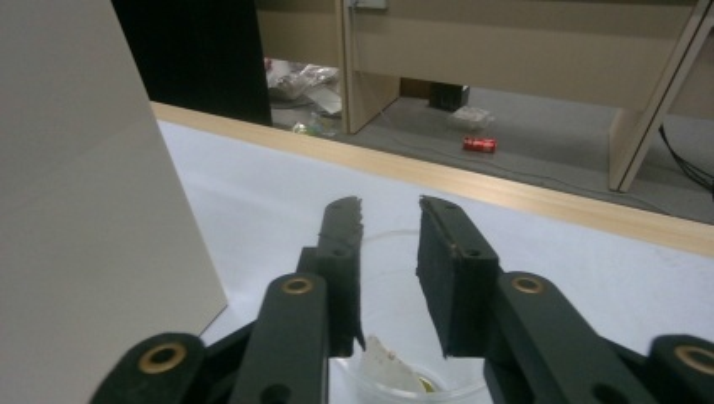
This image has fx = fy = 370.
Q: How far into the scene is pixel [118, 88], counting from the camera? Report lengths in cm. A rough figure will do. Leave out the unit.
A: 15
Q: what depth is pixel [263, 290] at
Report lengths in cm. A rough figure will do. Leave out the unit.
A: 25
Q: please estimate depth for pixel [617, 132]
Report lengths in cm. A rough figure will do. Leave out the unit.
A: 157
